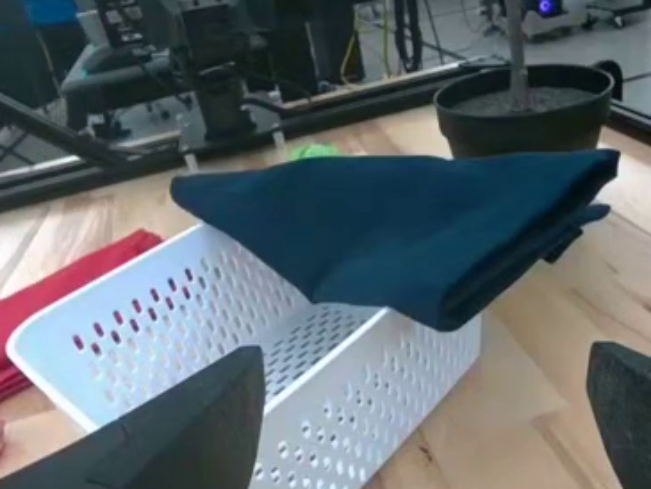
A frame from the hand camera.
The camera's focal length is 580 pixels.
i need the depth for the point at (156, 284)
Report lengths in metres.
Around 0.312 metres.
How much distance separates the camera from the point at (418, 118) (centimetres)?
It's roughly 69.8 centimetres from the lens.
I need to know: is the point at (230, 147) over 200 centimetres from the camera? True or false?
false
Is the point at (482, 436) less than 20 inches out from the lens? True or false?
true
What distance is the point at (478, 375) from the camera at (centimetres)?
It's about 30.1 centimetres away.
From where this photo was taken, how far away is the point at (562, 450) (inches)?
9.8 inches or so.
